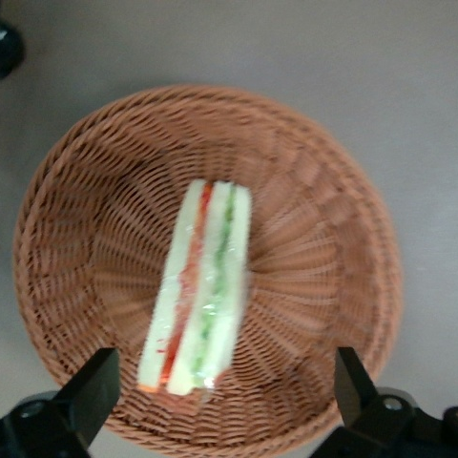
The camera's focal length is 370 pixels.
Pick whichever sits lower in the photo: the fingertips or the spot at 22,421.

The spot at 22,421.

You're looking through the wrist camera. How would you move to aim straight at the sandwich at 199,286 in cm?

Left: 3.5cm and up: 0.7cm.

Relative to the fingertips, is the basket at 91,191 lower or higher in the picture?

Higher.

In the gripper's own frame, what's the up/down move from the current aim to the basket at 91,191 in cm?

Up: 6.4cm.

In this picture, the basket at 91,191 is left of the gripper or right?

Left.

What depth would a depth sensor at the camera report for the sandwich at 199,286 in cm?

23.6cm.

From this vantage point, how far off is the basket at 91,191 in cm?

29.4cm.

